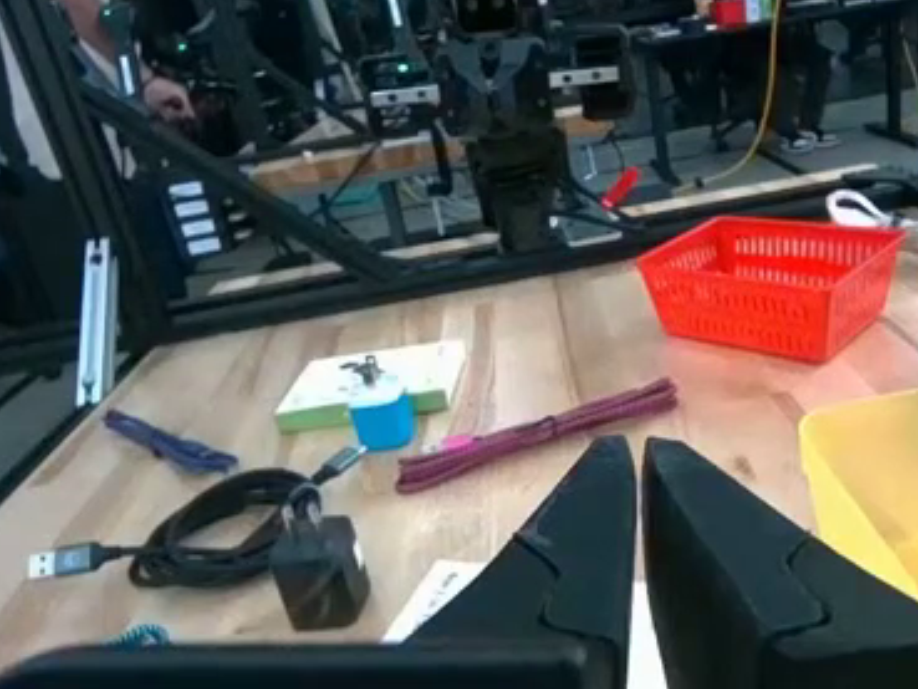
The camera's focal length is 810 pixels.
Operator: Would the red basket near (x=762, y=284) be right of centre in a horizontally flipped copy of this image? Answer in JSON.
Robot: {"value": "no"}
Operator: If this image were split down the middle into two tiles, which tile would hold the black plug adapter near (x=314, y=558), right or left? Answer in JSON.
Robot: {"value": "left"}
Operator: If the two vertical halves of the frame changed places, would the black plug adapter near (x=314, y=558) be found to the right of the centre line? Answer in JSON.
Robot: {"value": "yes"}
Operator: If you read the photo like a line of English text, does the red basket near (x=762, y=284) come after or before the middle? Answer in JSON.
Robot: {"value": "after"}
